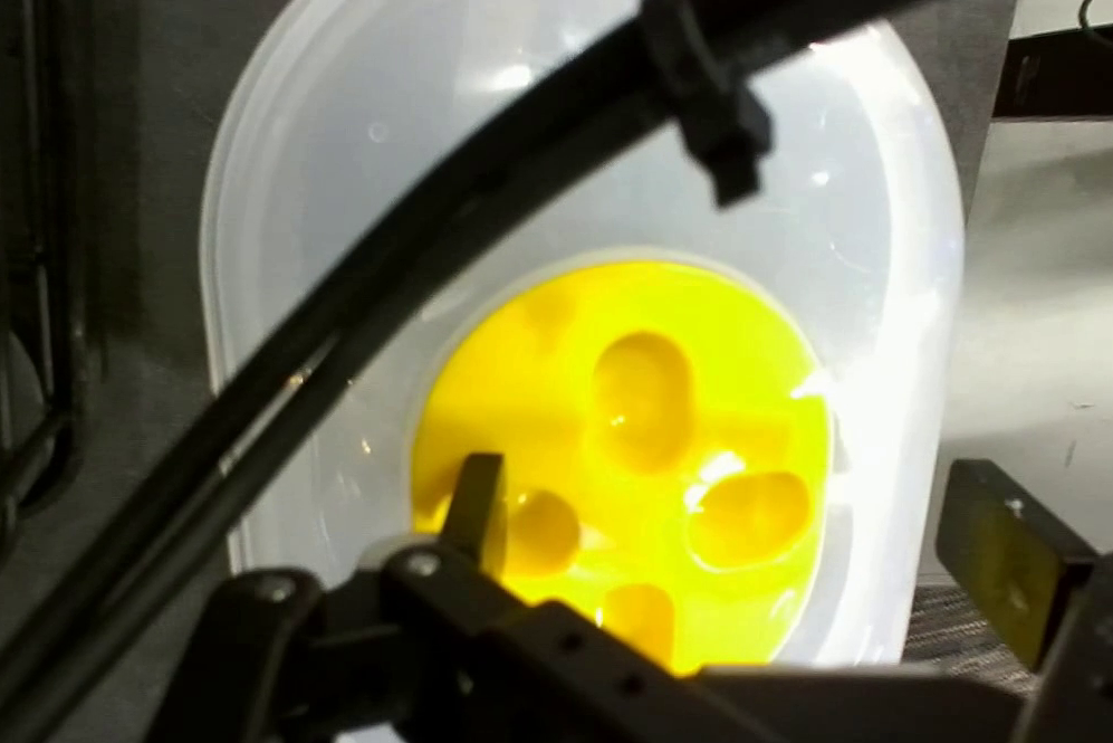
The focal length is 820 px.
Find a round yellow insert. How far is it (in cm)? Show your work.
Pixel: (632, 503)
Edge pixels: (452, 354), (819, 529)
Size in pixels = sqrt((819 - 452)**2 + (529 - 354)**2) = 407 px
True size ~ 8.8 cm
Depth = focal length * true size / size in pixels = 820 * 8.8 / 407 = 17.7 cm
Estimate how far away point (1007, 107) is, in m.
0.716
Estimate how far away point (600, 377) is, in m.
0.172
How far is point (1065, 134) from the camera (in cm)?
121.2
